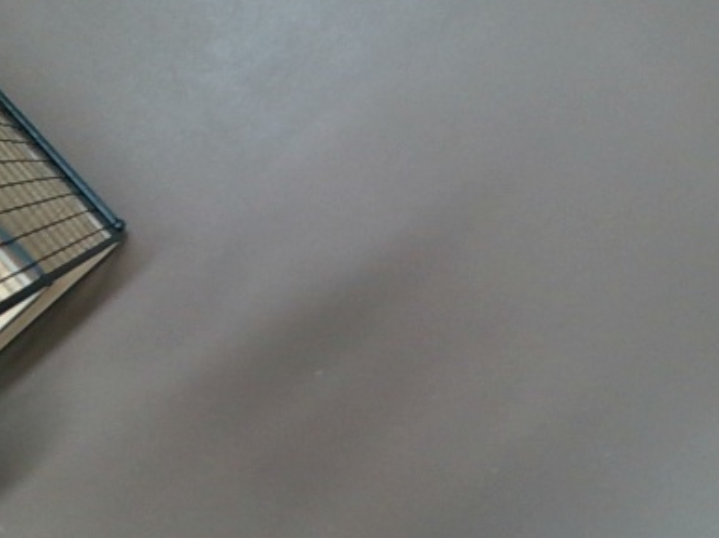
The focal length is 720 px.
Q: Please report the distance between the lens and the spot at pixel (569, 177). Use centimeters. Roughly is fine. Leave out the unit.
A: 46
Q: Report the depth value at the spot at pixel (524, 239). Use centimeters. Roughly is fine. Leave out the unit.
A: 46
Q: Give me the range from the camera to the spot at pixel (479, 241). Use centimeters. Roughly is fine. Leave out the unit.
A: 46
